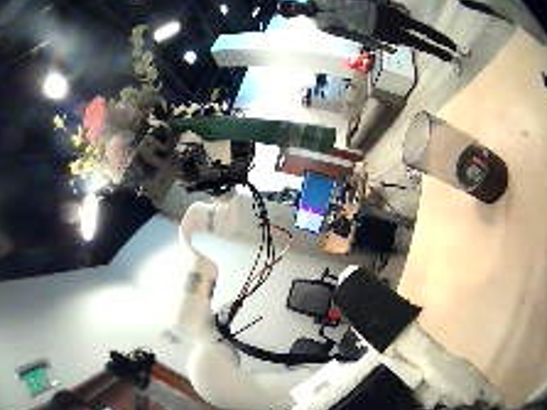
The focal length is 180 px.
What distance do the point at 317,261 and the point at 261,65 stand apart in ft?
12.388

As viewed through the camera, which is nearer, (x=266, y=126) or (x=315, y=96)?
(x=266, y=126)

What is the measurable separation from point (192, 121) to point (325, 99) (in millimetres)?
4588

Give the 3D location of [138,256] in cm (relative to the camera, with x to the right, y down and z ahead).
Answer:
(-185.2, 67.9, 209.9)

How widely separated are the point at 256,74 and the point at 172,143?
5.137m

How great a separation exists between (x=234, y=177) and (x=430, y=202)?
65.3 centimetres

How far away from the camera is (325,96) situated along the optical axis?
3.903 metres

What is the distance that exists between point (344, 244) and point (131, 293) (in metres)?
2.271

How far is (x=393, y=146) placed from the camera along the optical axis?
2416mm

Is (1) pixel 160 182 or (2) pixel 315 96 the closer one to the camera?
(1) pixel 160 182

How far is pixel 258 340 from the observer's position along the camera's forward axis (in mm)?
1583

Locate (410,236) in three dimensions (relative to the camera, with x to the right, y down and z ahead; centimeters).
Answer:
(141.8, 29.9, 162.7)

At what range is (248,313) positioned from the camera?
1.827m

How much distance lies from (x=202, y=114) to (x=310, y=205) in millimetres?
1818

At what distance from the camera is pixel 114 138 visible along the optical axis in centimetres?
24.8

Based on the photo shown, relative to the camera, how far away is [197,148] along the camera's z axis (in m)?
0.245

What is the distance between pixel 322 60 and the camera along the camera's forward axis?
276.5cm

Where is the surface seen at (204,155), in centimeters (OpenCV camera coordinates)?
(-9.7, -7.1, 25.1)

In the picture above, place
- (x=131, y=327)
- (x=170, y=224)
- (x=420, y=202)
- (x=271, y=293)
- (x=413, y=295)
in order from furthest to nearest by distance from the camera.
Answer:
(x=170, y=224), (x=271, y=293), (x=131, y=327), (x=420, y=202), (x=413, y=295)

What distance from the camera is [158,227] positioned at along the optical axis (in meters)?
2.676

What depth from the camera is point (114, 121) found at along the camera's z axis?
0.243m

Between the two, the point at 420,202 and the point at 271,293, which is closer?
the point at 420,202

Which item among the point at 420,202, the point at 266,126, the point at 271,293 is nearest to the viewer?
the point at 266,126
